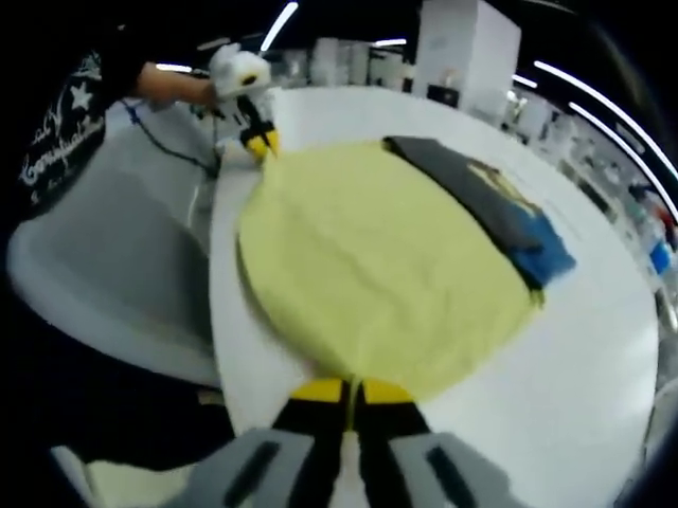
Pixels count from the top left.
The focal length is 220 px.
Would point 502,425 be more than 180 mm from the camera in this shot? no
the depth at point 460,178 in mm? 278 mm
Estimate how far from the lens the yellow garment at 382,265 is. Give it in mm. 173 mm
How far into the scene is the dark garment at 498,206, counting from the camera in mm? 238 mm
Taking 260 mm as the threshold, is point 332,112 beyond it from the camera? yes
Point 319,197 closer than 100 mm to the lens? no
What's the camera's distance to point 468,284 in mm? 166 mm
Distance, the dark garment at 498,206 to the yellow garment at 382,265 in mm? 203 mm
